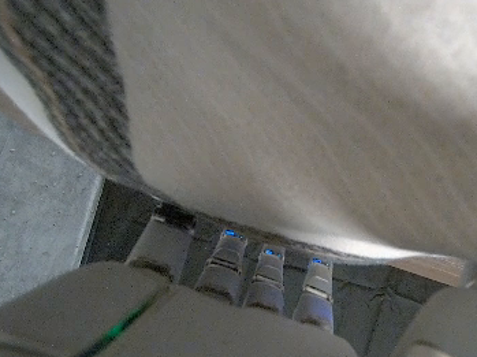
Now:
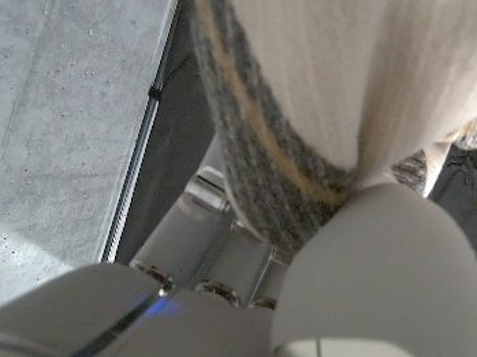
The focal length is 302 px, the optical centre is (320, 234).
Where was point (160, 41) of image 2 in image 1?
[82, 239]
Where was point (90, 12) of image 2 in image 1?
[1, 253]
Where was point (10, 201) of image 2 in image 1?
out of view
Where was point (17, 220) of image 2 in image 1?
out of view
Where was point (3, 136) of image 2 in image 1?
out of view
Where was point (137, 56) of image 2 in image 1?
[56, 263]
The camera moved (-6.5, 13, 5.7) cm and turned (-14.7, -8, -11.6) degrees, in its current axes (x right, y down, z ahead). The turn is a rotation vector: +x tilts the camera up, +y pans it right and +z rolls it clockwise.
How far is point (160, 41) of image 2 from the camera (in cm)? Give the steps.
In image 1: (82, 239)
Lens distortion: small, but non-square pixels can throw off triangulation
Estimated depth ≈ 71.1 cm
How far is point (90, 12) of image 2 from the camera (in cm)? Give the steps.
In image 1: (1, 253)
Lens distortion: small, but non-square pixels can throw off triangulation
Estimated depth ≈ 50.4 cm
